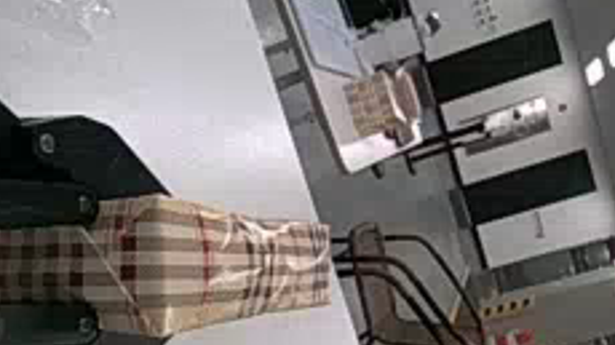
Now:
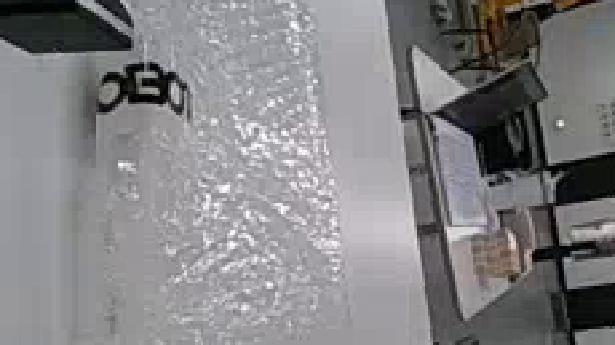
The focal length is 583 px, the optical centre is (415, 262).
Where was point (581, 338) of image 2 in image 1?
[484, 231]
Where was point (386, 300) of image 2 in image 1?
[206, 60]
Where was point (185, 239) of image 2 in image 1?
out of view
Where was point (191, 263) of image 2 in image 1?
out of view
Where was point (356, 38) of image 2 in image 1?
out of view
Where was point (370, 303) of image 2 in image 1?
[177, 52]
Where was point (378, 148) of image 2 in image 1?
out of view
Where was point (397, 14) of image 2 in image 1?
out of view
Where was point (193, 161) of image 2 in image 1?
out of view
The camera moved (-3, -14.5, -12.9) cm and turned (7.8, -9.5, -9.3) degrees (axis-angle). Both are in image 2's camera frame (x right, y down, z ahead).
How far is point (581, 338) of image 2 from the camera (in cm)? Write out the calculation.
In image 1: (484, 231)
Lens distortion: small
Corrected for the turn = (484, 231) rotated by (-7.8, 9.5, 9.3) degrees = (583, 331)
Shift in y = 331 - 338 = -7 px, too small to triangulate
Depth ~ 911.6 cm
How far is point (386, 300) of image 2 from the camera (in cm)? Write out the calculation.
In image 1: (206, 60)
Lens distortion: small
Corrected for the turn = (206, 60) rotated by (-7.8, 9.5, 9.3) degrees = (341, 130)
Shift in y = 130 - 300 = -170 px
Pixels from centre = 130 - 262 = -132 px
Depth = (focal length * move down - pixels from centre * move ahead) / shift = (583 * (-14.5) - (-132) * (-12.9)) / (-170) = (-8453.5 - 1702.8) / (-170) = -10156.3 / (-170) = 59.7 cm
